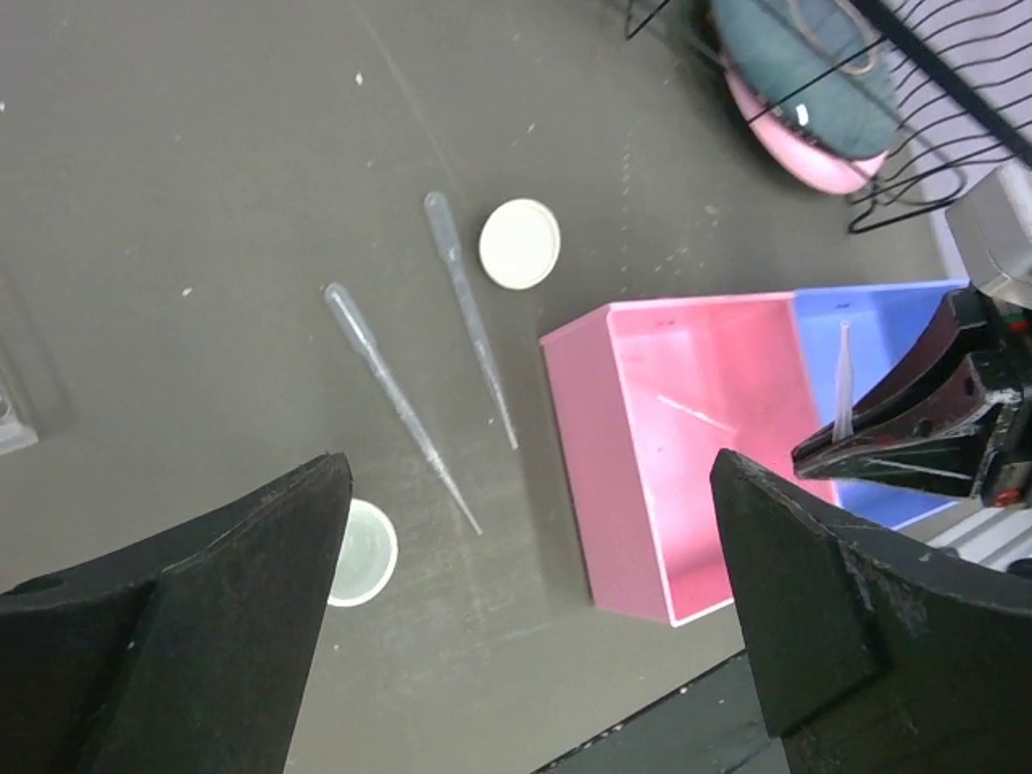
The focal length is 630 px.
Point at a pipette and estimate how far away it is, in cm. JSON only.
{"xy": [342, 305], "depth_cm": 33.2}
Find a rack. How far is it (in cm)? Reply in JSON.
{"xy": [965, 76], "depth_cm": 38.9}
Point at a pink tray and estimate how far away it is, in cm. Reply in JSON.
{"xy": [661, 382], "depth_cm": 42.6}
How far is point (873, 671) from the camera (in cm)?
7.8
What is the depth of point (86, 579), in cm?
7.5
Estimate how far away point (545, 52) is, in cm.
43.3
